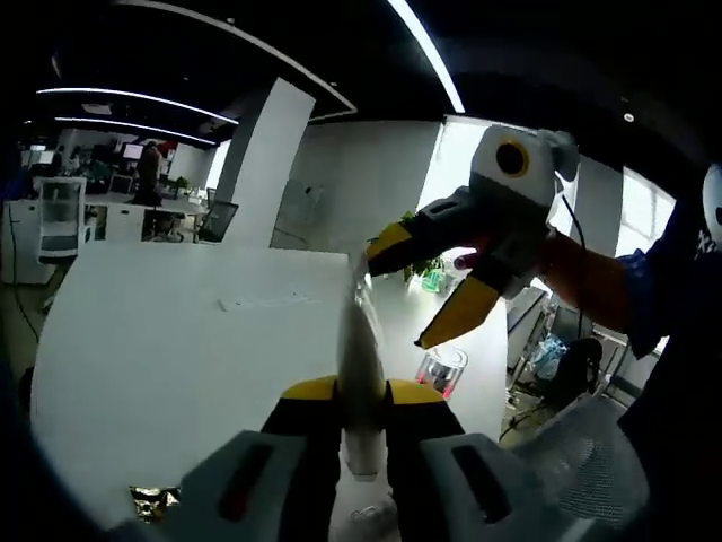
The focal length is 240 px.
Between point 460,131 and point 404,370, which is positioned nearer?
point 404,370

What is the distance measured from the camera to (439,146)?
99.60 inches

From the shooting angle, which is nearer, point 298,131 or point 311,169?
point 298,131

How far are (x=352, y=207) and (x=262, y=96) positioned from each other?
6.805 feet

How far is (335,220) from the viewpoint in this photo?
129.84 inches

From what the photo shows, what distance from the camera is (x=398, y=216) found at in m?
2.81

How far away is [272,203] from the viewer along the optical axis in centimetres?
291.9

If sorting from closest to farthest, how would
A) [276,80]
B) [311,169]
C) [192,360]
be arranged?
[192,360] → [276,80] → [311,169]

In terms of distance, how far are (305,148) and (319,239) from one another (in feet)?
6.06

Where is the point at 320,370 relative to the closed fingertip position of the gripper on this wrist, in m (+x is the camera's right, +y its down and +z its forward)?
(-0.072, 0.118, 0.250)

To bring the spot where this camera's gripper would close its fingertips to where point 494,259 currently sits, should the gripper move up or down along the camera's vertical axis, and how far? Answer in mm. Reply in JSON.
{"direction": "up", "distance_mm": 58}

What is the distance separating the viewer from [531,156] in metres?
0.12

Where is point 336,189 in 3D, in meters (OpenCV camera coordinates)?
(-0.417, -1.197, 3.328)

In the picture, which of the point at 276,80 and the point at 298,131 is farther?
the point at 298,131

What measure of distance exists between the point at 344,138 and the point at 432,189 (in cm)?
178.0

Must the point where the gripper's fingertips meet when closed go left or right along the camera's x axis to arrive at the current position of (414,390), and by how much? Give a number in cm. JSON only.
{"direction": "right", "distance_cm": 2.4}

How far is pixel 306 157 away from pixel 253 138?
4.934ft

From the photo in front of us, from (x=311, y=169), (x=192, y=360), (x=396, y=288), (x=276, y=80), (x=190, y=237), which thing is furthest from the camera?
(x=311, y=169)

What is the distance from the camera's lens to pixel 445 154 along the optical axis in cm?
249.1

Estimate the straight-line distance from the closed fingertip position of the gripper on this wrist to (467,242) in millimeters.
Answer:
128

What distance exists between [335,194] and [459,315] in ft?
11.29

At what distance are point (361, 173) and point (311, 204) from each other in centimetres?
89.7

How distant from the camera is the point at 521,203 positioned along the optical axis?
0.15 metres

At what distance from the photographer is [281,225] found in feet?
12.44

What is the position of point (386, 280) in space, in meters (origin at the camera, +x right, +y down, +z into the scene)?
(0.109, 0.049, 1.230)

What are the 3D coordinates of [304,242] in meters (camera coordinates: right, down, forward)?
(-0.934, -0.440, 3.537)

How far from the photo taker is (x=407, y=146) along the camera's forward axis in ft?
9.07
